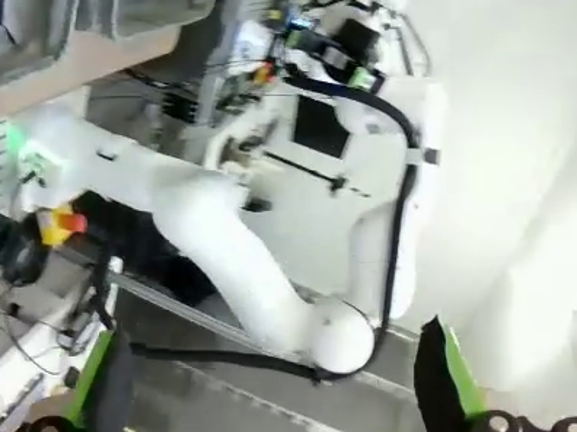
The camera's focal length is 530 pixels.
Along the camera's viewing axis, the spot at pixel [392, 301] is 0.85m out.
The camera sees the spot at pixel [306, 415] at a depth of 3.13m.
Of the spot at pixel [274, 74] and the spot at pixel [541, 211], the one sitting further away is the spot at pixel [541, 211].
